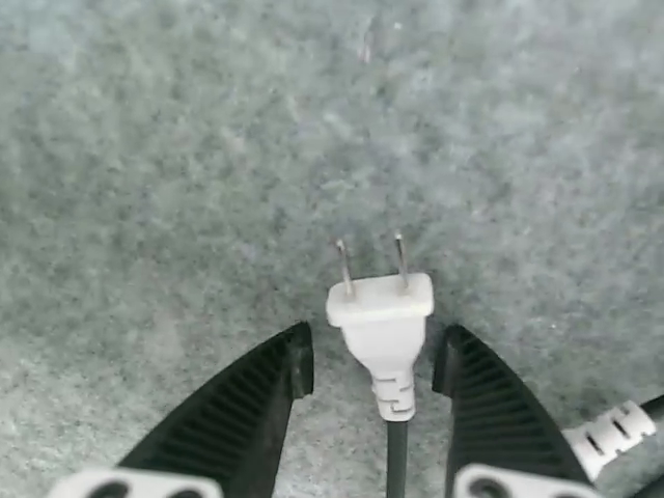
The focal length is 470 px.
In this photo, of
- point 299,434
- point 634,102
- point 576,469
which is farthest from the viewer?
point 299,434

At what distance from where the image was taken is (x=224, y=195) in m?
0.121

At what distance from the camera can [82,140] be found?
116mm

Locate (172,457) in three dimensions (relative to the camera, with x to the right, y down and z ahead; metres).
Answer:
(-0.026, 0.036, 0.081)

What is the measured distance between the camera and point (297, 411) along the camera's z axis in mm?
154

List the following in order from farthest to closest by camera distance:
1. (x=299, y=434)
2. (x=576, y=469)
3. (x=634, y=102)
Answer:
(x=299, y=434) > (x=634, y=102) > (x=576, y=469)

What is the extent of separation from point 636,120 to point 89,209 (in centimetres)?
13.6

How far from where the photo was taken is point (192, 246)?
0.128 metres

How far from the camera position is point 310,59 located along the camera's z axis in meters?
0.106

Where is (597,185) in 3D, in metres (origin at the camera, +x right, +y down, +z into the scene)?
(0.066, -0.015, 0.117)

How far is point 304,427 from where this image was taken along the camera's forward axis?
0.158 metres

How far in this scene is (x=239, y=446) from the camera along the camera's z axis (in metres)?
0.087

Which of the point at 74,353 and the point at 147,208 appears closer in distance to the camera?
the point at 147,208

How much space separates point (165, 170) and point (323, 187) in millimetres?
40

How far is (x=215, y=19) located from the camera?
0.104 meters

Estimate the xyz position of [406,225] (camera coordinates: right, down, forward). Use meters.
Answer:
(0.021, -0.005, 0.123)

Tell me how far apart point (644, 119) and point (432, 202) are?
51 mm

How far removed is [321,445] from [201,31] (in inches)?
5.18

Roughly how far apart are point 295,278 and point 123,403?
0.245 ft

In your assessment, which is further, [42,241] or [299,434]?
[299,434]

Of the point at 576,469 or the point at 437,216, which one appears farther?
the point at 437,216

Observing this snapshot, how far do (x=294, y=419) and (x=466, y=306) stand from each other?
2.69 inches

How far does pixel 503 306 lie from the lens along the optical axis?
13.3 cm
